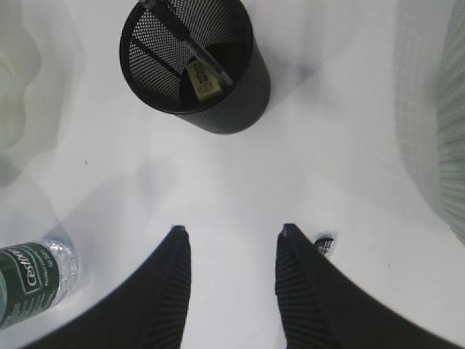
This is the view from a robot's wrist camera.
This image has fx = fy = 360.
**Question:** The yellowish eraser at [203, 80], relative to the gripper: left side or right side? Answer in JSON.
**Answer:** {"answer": "left"}

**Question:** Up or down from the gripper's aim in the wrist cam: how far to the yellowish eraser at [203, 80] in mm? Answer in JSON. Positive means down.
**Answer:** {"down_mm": -11}

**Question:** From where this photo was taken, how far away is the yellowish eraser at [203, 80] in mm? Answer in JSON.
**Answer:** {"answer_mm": 298}

